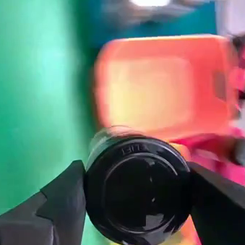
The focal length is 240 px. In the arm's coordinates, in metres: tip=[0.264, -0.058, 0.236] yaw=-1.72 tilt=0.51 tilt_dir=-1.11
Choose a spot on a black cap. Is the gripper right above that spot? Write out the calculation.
Black cap: pixel (96, 195)
Spot straight below the gripper: (137, 171)
Gap right in the image ≈ -0.025 m
Gap up in the image ≈ -0.005 m
Image right, in the arm's axes = (cos(yaw), sin(yaw)) = (cos(-1.72), sin(-1.72)) = (-0.149, -0.989)
Image up, in the arm's axes = (-sin(yaw), cos(yaw)) = (0.989, -0.149)
Move = gap right × image right + gap up × image up = -0.025 × (-0.149, -0.989) + (-0.005) × (0.989, -0.149) = (-0.001, 0.025) m
New position = tip + move = (0.264, -0.058) + (-0.001, 0.025) = (0.263, -0.033) m
Length of the move = √((-0.001)² + 0.025²) = 0.025 m
Lined up (within 0.02 m)? 0.025 ≥ 0.02, so no
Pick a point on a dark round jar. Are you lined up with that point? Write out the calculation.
Dark round jar: pixel (138, 194)
Spot straight below the gripper: (137, 171)
Gap right in the image ≈ -0.009 m
Gap up in the image ≈ -0.004 m
Image right, in the arm's axes = (cos(yaw), sin(yaw)) = (cos(-1.72), sin(-1.72)) = (-0.149, -0.989)
Image up, in the arm's axes = (-sin(yaw), cos(yaw)) = (0.989, -0.149)
Move = gap right × image right + gap up × image up = -0.009 × (-0.149, -0.989) + (-0.004) × (0.989, -0.149) = (-0.003, 0.009) m
New position = tip + move = (0.264, -0.058) + (-0.003, 0.009) = (0.261, -0.049) m
Length of the move = √((-0.003)² + 0.009²) = 0.009 m
Lined up (within 0.02 m)? 0.009 < 0.02, so yes
